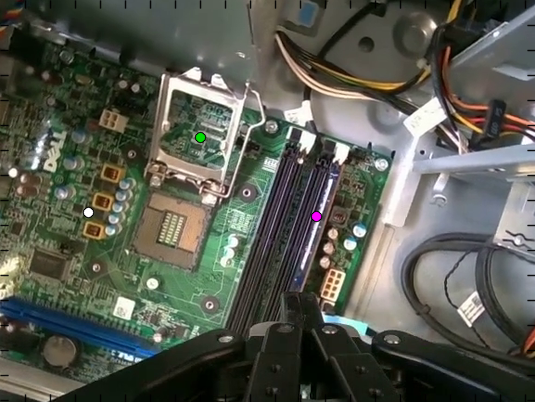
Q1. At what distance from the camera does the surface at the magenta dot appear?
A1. approx. 8.4 inches

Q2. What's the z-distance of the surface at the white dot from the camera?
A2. approx. 9.0 inches

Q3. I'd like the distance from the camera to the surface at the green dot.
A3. approx. 8.9 inches

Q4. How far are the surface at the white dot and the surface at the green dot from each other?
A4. approx. 3.3 inches

